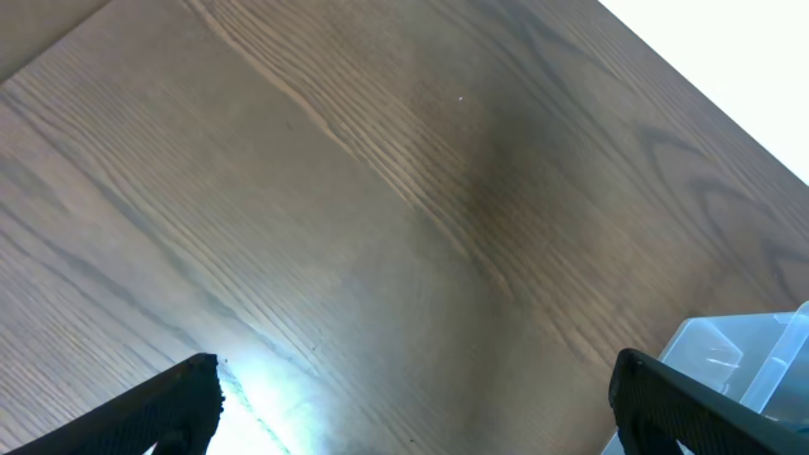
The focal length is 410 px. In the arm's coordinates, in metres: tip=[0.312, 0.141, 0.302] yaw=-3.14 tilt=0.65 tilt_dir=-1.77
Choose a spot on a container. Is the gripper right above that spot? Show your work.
Container: at (746, 360)
Spot straight below the gripper: (356, 319)
Gap right in the picture ~ 0.331 m
Gap up in the picture ~ -0.031 m
Picture right, in the arm's axes = (cos(yaw), sin(yaw)) = (cos(-3.14), sin(-3.14)) = (-1.000, -0.002)
Picture up, in the arm's axes = (-sin(yaw), cos(yaw)) = (0.002, -1.000)
Move = gap right * picture right + gap up * picture up = 0.331 * (-1.000, -0.002) + (-0.031) * (0.002, -1.000) = (-0.331, 0.030) m
Target = tip + move = (0.312, 0.141) + (-0.331, 0.030) = (-0.019, 0.171) m
Distance to move = sqrt((-0.331)**2 + 0.030**2) = 0.332 m
Lined up (within 0.02 m)? 0.332 >= 0.02, so no
